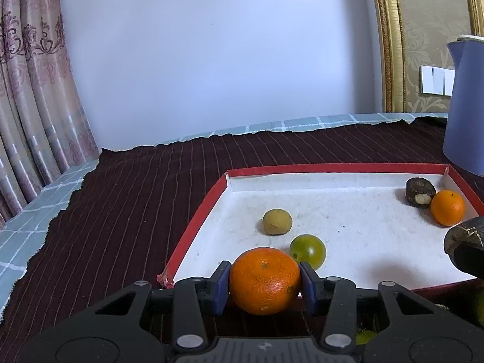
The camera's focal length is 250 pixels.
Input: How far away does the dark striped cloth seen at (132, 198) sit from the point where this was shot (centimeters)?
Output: 39.4
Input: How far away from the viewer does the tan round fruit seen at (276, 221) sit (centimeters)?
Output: 25.6
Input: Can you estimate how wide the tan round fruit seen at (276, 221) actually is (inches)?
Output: 1.2
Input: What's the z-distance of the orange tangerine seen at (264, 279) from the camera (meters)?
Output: 0.125
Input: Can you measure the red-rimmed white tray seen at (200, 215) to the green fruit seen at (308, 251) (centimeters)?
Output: 12.7
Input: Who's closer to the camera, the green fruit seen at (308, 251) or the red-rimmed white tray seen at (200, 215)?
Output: green fruit
